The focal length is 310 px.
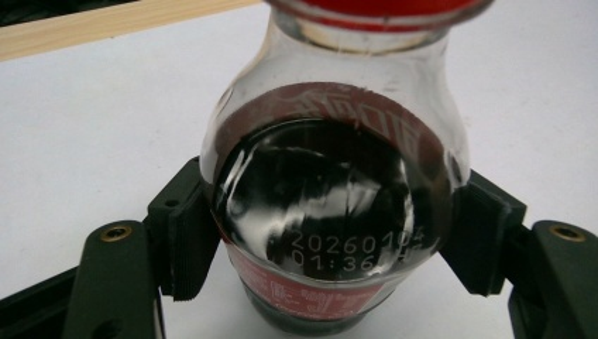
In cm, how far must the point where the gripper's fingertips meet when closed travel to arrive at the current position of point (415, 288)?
9.0

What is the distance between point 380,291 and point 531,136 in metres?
0.21

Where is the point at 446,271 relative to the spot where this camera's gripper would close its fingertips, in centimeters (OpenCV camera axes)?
(6.9, 5.2, 5.1)

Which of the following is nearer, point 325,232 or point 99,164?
point 325,232

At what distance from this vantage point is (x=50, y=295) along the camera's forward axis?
6.3 cm

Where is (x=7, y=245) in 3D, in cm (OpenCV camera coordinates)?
(-15.4, 4.0, 16.0)

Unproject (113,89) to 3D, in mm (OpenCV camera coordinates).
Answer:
(-141, -61, 230)

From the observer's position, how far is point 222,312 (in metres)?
0.15

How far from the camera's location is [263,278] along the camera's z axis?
79 millimetres

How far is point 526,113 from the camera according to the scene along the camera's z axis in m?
0.23

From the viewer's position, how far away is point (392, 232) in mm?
69

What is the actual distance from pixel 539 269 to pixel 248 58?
0.801 ft

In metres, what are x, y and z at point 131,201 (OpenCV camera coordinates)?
(-0.098, 0.018, 0.178)

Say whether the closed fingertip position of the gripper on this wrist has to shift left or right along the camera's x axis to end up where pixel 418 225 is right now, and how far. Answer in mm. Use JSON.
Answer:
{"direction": "right", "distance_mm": 18}

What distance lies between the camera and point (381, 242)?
0.226 ft

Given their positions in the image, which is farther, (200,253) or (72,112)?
(72,112)

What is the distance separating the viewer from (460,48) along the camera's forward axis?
0.28 meters

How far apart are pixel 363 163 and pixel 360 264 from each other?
2.4cm

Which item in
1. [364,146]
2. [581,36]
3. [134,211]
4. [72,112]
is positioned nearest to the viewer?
[364,146]

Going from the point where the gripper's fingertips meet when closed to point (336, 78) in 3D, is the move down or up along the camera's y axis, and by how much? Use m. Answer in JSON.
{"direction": "up", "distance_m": 0.021}

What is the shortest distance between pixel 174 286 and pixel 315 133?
5.2cm

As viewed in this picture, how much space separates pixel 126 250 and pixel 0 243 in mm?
155

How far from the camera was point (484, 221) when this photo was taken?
0.08 metres

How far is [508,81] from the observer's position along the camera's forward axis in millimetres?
253

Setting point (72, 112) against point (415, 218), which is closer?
point (415, 218)

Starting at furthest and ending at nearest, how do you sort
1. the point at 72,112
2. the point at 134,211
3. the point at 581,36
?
the point at 581,36 > the point at 72,112 > the point at 134,211

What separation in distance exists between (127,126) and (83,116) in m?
0.03
